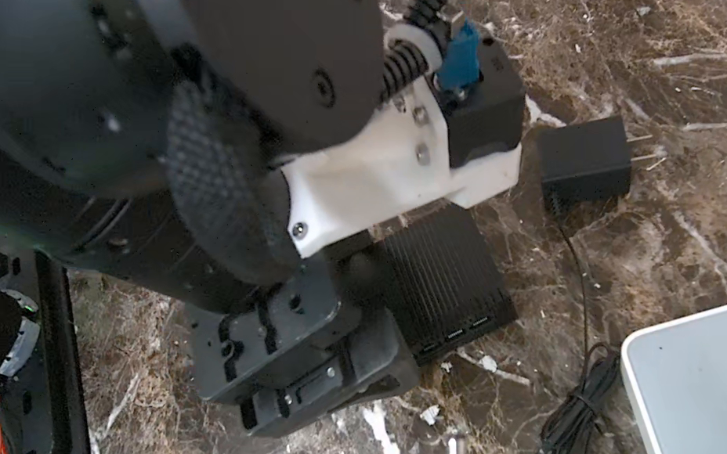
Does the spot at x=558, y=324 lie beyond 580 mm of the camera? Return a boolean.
False
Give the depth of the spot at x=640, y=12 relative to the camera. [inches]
The spot at x=640, y=12 appears at a camera distance of 14 in.
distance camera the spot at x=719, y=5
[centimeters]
The depth of the spot at x=719, y=5 is 32 cm.
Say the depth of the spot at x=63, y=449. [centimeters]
The camera sees the spot at x=63, y=449 at a depth of 34 cm.
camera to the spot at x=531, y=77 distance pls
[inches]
From the lens, the spot at x=531, y=77 is about 14 in away.
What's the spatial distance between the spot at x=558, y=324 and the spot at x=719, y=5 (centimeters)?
The actual distance between the spot at x=558, y=324 and the spot at x=719, y=5 is close to 23 cm.
